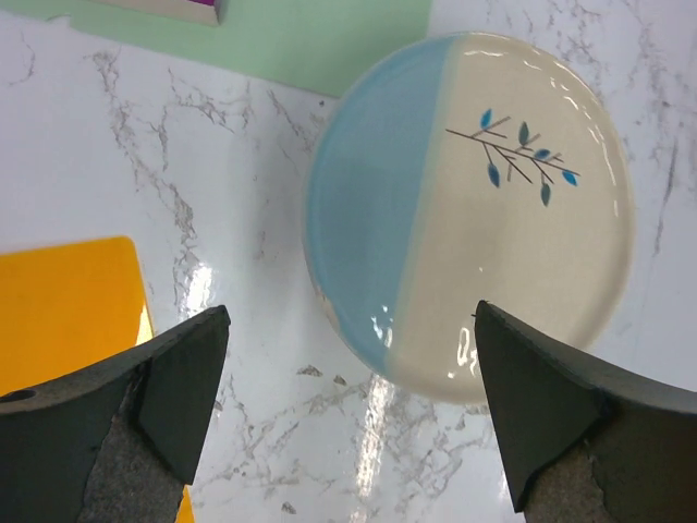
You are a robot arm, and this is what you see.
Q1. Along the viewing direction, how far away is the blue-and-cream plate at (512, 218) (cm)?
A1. 25.0 cm.

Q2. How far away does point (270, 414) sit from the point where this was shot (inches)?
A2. 10.7 in.

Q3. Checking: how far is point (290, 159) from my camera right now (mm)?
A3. 266 mm.

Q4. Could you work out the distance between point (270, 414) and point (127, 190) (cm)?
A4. 16.2 cm.

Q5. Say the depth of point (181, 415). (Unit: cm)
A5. 10.9 cm.

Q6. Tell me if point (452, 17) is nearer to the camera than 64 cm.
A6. Yes.

